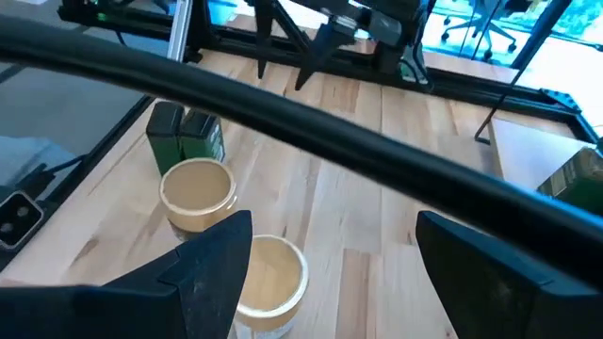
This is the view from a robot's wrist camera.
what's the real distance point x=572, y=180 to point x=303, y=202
The distance is about 0.291m.
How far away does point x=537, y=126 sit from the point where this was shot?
That's 0.560m.
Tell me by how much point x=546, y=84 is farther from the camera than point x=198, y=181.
Around 0.379m, I think.
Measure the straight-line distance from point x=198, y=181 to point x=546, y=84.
Estimated: 0.733m.
